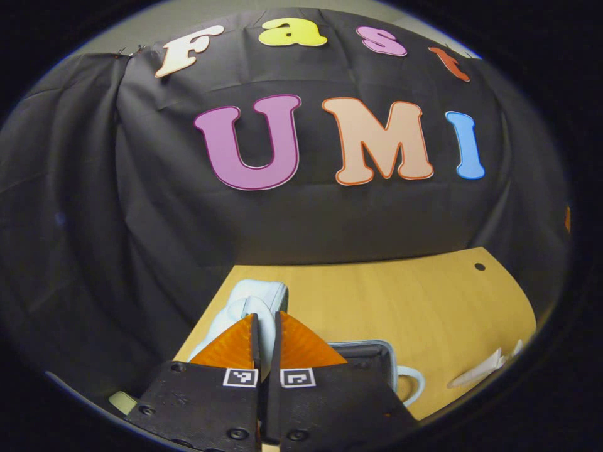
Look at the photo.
Measured from the camera, the closer of the spot at pixel 355,339 and the spot at pixel 149,255 is the spot at pixel 355,339.
The distance between the lens and the spot at pixel 421,309 is 45 centimeters.
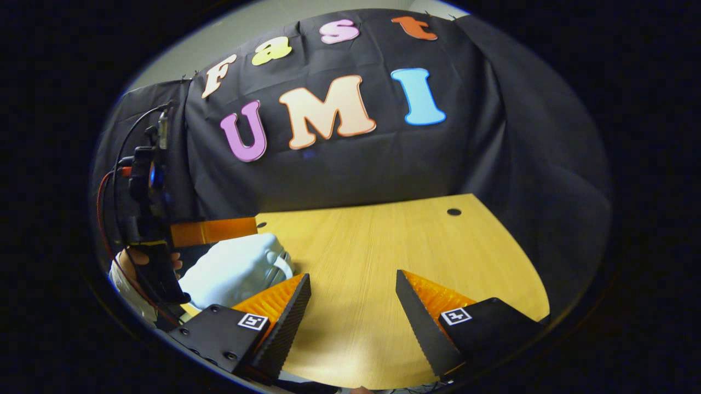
The distance between the lens and the spot at pixel 500,206 is 68 centimeters.
